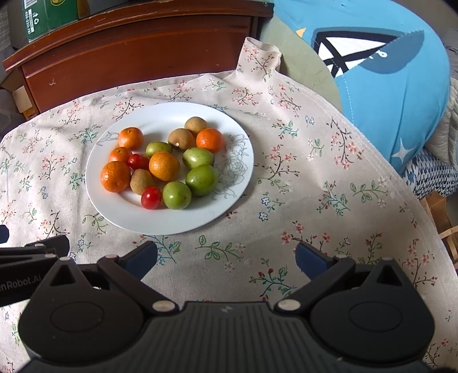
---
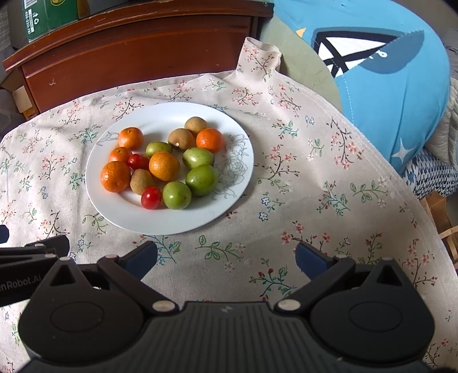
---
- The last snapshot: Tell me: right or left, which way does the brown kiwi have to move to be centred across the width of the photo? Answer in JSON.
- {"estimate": "right"}
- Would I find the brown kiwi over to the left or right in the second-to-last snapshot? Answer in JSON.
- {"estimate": "left"}
